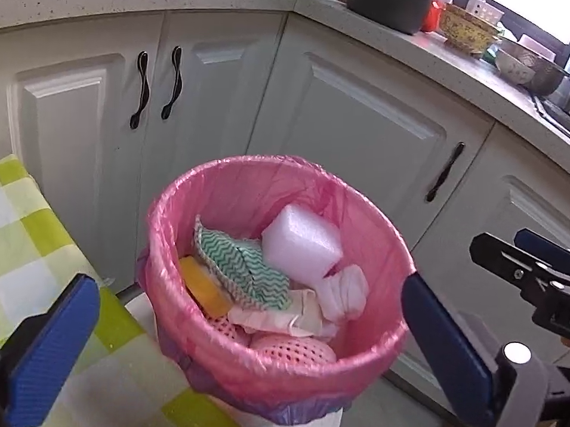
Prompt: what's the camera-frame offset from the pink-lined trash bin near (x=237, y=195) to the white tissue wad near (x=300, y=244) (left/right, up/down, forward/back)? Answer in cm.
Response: 6.2 centimeters to the right / 4.5 centimeters down / 5.0 centimeters back.

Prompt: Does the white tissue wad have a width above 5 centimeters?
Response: Yes.

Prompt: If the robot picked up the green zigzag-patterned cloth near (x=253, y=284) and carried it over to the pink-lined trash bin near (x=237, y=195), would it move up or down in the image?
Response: Up.

